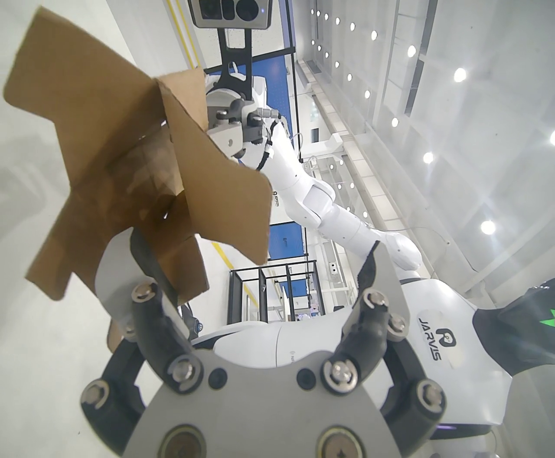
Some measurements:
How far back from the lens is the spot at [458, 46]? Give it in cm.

277.7 cm

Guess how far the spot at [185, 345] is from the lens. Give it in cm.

6.5 cm

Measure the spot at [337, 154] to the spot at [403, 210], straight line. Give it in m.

2.612 m

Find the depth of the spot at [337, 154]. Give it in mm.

6335 mm

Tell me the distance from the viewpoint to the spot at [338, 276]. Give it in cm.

530.5 cm

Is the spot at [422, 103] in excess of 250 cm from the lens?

yes

